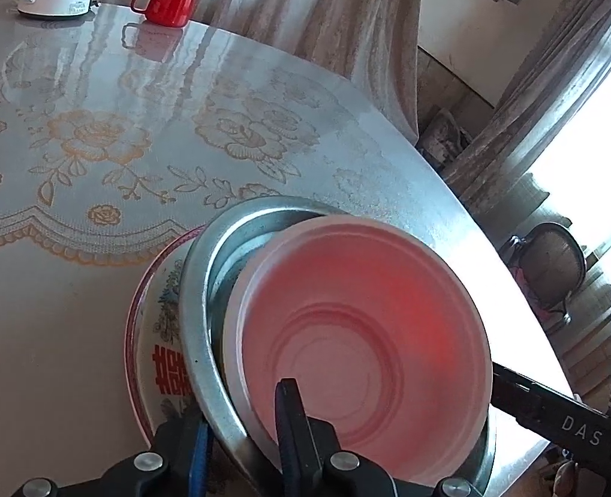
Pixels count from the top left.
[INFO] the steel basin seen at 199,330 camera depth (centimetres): 10.9
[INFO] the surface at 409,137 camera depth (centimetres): 219.7
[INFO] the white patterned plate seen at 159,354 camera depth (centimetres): 12.8
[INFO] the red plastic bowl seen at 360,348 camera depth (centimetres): 17.2
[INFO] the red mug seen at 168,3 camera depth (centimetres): 56.0
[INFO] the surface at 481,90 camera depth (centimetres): 258.1
